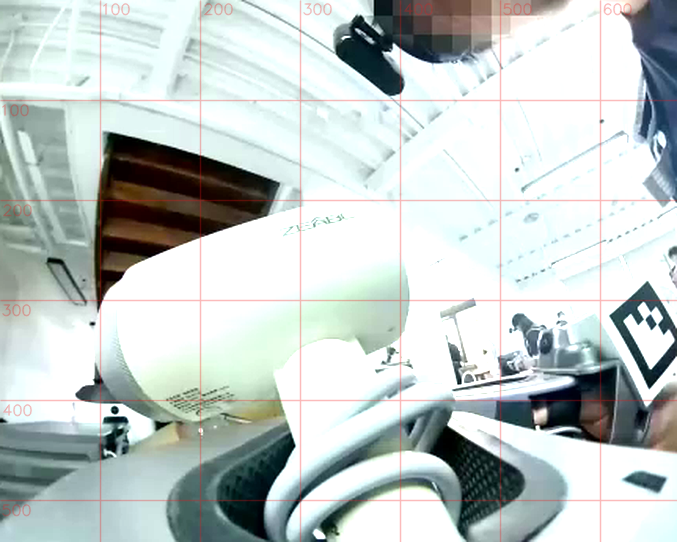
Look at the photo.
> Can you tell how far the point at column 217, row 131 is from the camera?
Approximately 1.26 m.
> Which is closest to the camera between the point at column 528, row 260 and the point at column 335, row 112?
It looks like the point at column 335, row 112 is nearer.
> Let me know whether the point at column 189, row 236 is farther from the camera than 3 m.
no
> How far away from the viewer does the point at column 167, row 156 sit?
Estimated at 1.42 m.
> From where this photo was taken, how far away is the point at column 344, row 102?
That's 1.41 m.
